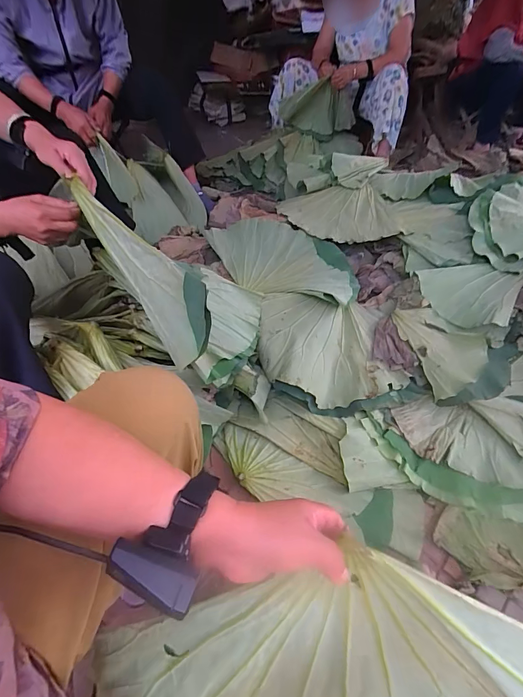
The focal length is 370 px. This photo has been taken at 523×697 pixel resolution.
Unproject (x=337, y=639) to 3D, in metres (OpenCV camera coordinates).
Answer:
(0.078, 0.300, 0.377)

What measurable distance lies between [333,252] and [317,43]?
4.935ft

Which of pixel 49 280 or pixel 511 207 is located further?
pixel 49 280

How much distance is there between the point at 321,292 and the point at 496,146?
6.139ft

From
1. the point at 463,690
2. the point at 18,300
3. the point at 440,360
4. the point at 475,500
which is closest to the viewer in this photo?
the point at 463,690

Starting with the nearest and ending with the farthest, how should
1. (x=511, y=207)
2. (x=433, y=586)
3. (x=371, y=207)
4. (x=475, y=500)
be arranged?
(x=433, y=586), (x=475, y=500), (x=511, y=207), (x=371, y=207)

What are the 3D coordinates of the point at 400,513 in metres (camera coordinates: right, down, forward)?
(0.301, 0.358, 0.794)

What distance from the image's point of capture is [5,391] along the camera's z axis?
0.293 metres

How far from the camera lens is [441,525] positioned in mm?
764

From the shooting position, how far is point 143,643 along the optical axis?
0.385 m

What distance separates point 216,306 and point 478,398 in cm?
66.1

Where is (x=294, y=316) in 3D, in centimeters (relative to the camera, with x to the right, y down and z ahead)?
(9.0, -8.6, 100.1)

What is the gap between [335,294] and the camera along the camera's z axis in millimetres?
1022

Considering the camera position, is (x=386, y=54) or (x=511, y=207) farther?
(x=386, y=54)

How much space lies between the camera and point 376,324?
106.0cm

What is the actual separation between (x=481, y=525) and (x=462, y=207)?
3.361ft

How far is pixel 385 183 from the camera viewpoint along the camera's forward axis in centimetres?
138.7

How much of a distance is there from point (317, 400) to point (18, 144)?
84.7 centimetres

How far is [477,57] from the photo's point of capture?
2114 mm

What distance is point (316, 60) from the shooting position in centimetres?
201.2

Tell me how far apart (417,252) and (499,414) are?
559mm

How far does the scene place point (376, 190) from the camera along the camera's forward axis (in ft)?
4.501

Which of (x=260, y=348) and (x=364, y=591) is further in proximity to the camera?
(x=260, y=348)
